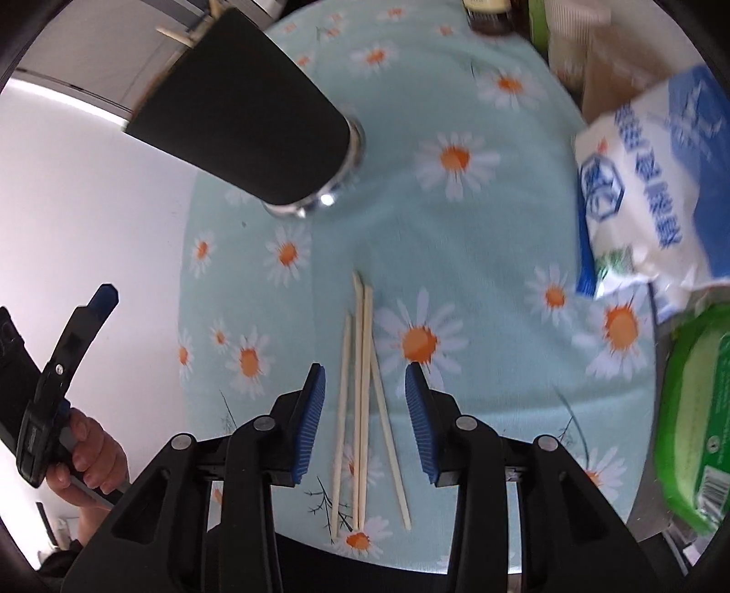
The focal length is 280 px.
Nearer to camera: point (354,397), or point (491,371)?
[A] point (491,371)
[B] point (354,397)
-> [A] point (491,371)
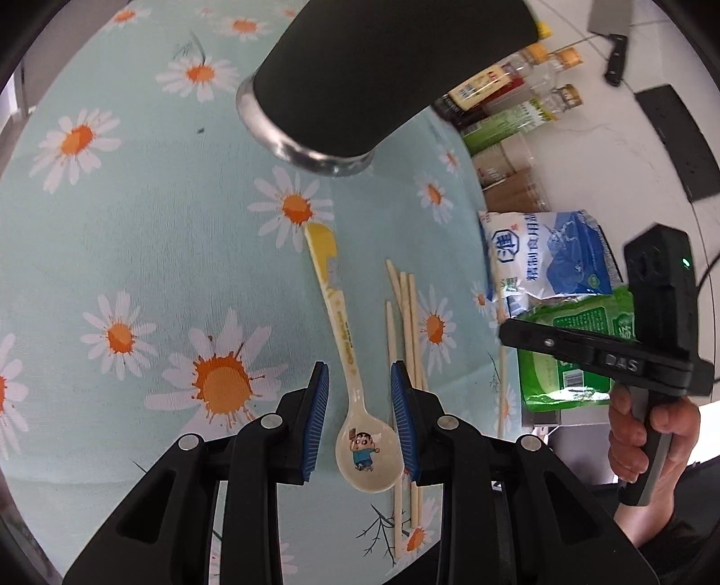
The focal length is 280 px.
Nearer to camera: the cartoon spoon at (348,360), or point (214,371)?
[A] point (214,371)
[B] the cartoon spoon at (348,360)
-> [A] point (214,371)
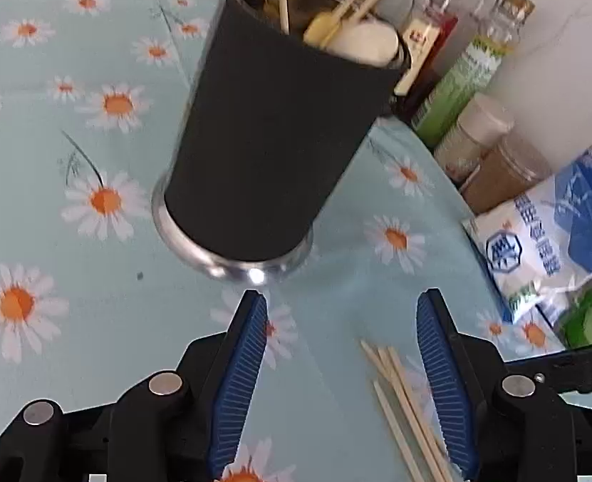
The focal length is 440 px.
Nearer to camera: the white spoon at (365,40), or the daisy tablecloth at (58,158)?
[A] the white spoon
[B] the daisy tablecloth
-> [A] the white spoon
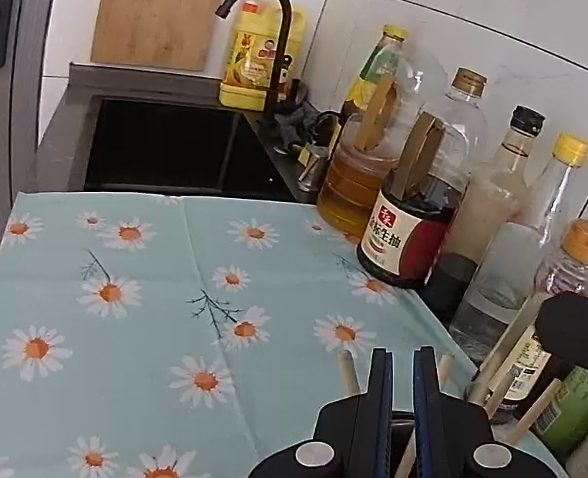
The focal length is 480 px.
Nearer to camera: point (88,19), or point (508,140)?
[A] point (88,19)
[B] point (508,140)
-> [B] point (508,140)
